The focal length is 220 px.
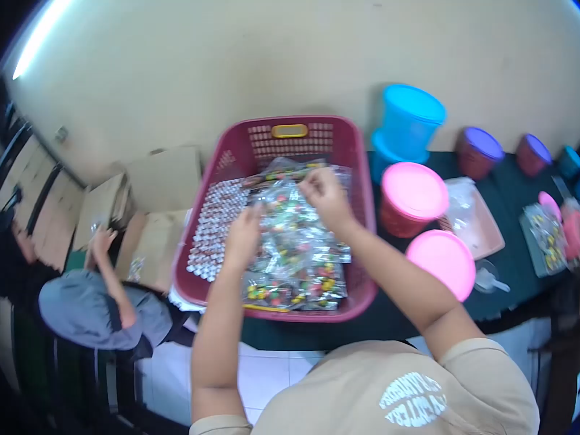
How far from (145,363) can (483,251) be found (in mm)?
2300

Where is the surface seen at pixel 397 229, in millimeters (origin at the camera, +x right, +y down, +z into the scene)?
(367, 41, 702)

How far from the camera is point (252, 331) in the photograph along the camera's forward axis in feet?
2.040

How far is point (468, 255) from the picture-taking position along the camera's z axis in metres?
0.453

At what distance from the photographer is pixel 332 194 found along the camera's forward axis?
14.18 inches

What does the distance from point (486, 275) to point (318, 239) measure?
64.5 cm

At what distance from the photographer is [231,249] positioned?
368 millimetres

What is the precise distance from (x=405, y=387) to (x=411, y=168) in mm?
600

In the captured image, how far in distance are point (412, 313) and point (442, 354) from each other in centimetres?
9.6

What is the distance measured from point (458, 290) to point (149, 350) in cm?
102.2

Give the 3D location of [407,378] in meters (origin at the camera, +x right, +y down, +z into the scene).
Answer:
(0.135, 0.193, 0.185)

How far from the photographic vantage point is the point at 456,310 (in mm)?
248

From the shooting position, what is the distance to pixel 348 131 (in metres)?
0.575

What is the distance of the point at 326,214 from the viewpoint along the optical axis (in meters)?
0.350

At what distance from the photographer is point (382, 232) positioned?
750 mm

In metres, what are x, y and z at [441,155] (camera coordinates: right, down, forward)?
(0.677, -0.286, 0.802)

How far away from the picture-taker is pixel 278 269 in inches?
23.58

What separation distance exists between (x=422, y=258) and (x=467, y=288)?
16.6 cm
